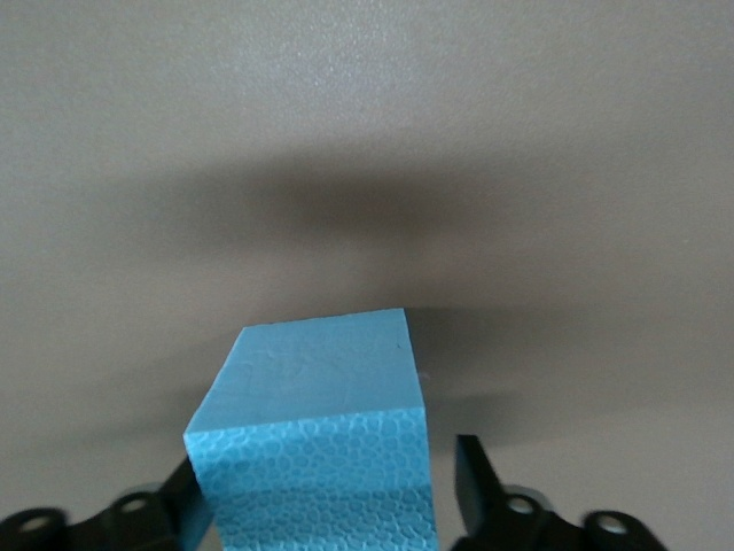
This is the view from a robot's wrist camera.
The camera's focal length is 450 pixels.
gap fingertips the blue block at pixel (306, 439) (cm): 5.6
